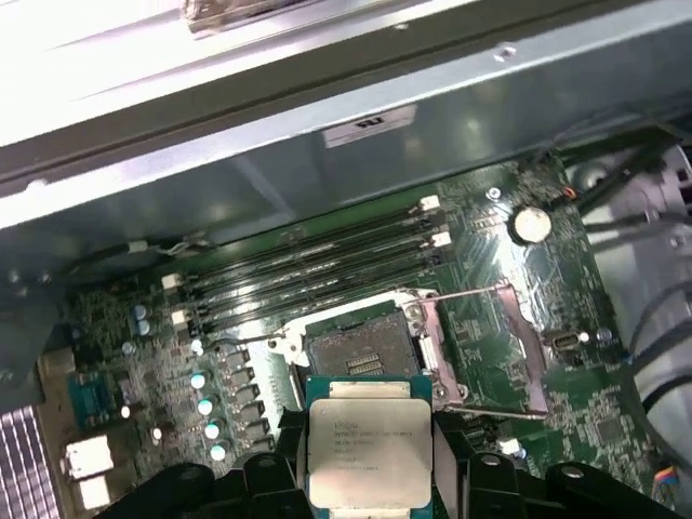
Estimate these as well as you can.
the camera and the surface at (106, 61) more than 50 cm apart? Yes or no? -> No.
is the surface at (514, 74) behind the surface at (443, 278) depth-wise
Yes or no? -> No.
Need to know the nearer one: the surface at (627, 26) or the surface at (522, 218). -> surface at (627, 26)
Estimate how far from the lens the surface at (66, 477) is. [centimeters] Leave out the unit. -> 21.7
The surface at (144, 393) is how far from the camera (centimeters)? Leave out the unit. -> 24.9
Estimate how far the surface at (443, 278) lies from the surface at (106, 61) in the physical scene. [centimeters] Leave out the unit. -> 26.0
